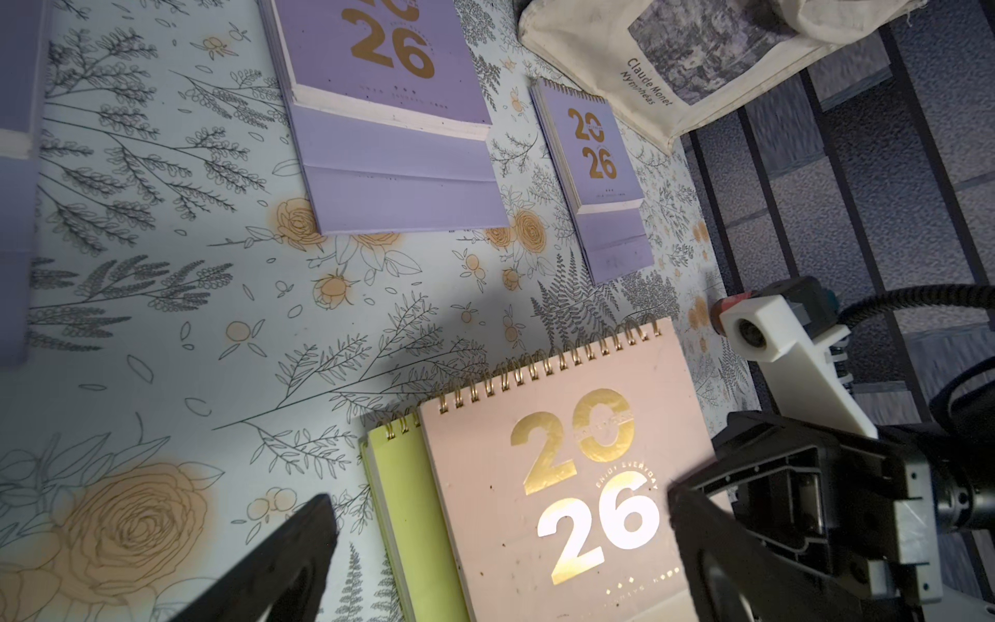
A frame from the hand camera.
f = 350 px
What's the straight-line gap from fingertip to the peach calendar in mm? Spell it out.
Ninety-seven millimetres
